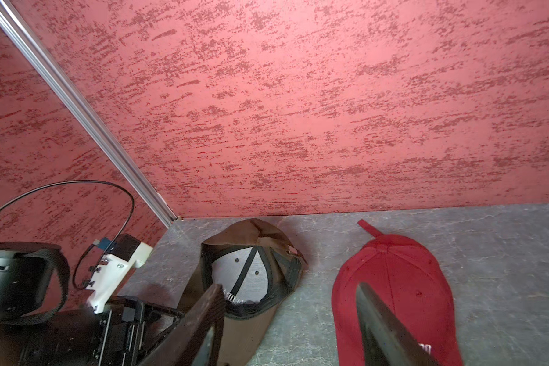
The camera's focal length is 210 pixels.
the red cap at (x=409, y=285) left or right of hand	right
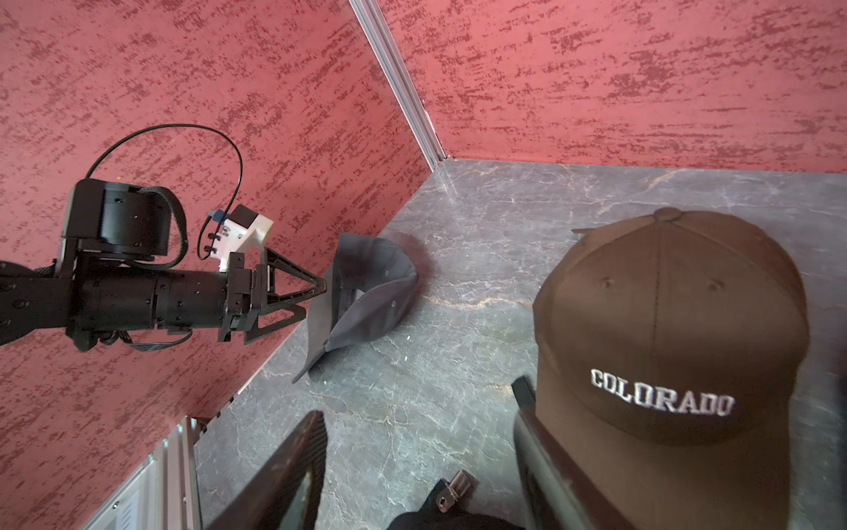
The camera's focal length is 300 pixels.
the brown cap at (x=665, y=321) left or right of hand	right
